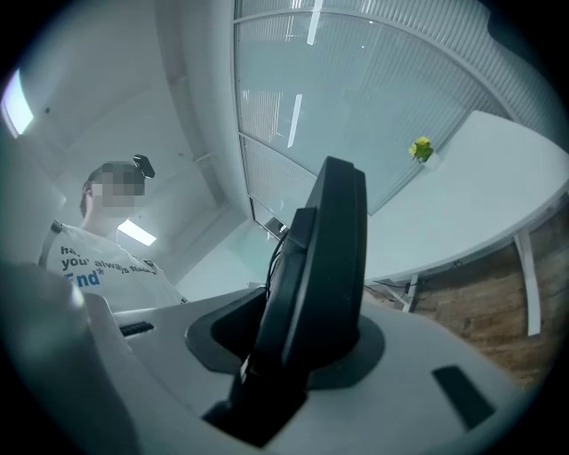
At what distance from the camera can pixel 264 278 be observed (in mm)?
2471

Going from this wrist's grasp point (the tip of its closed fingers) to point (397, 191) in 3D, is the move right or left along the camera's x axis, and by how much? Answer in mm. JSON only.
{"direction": "right", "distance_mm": 721}

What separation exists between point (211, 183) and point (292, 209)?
212.6 centimetres

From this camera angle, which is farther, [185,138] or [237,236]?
[237,236]

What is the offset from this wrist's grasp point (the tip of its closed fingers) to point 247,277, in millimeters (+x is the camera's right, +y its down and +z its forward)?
(-712, 980, 2366)

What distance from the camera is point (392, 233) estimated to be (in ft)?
2.953

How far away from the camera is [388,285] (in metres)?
1.178

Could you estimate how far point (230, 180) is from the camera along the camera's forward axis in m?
2.322

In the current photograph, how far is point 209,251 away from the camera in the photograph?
2684 mm

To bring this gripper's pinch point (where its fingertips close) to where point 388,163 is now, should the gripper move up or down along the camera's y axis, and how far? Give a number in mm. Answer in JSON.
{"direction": "up", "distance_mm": 419}

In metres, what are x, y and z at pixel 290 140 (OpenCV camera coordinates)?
(0.047, -0.684, 0.991)

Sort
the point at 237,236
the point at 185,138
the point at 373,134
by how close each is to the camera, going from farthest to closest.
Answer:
the point at 237,236
the point at 185,138
the point at 373,134

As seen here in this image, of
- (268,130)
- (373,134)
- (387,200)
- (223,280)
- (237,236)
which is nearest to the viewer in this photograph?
(373,134)

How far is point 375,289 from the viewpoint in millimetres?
1344

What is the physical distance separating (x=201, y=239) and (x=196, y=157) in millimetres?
1764

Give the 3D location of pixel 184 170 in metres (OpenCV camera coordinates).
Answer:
(-1.774, -0.971, 1.969)

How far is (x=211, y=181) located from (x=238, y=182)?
973 millimetres

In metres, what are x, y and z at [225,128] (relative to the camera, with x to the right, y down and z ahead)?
(-0.735, -1.201, 1.385)

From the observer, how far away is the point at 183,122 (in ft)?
4.763

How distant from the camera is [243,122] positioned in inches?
44.65

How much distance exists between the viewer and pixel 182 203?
2.330m

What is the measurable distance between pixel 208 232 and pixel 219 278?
3.611 feet

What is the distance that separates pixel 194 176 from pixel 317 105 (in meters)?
2.485

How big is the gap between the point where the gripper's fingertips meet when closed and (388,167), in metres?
0.924

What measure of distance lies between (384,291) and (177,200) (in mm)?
3517

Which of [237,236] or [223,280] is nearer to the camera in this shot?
[223,280]

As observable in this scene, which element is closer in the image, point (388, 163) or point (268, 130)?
point (388, 163)
